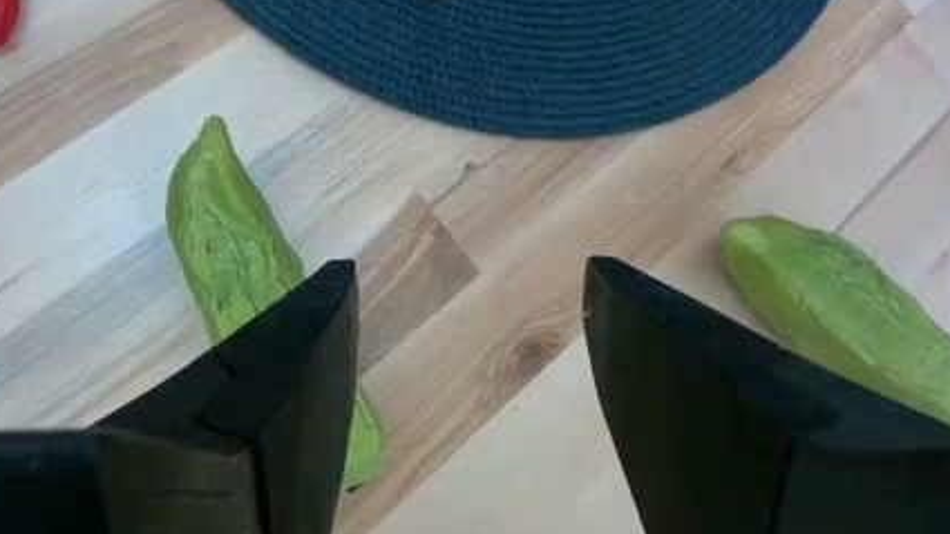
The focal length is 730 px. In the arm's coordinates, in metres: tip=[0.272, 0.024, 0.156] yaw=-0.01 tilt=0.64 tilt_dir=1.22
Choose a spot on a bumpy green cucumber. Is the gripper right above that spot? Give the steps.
Bumpy green cucumber: at (244, 260)
Going straight down, the gripper lands at: (323, 328)
Offset right in the picture ≈ -0.030 m
Offset up in the picture ≈ 0.020 m
Picture right, in the arm's axes = (cos(yaw), sin(yaw)) = (cos(-0.01), sin(-0.01)) = (1.000, -0.010)
Picture up, in the arm's axes = (-sin(yaw), cos(yaw)) = (0.010, 1.000)
Move = offset right * picture right + offset up * picture up = -0.030 * (1.000, -0.010) + 0.020 * (0.010, 1.000) = (-0.030, 0.020) m
Goal = tip + move = (0.272, 0.024) + (-0.030, 0.020) = (0.242, 0.044) m
Distance to move = sqrt((-0.030)^2 + 0.020^2) = 0.036 m
Lined up (within 0.02 m)? 0.036 >= 0.02, so no
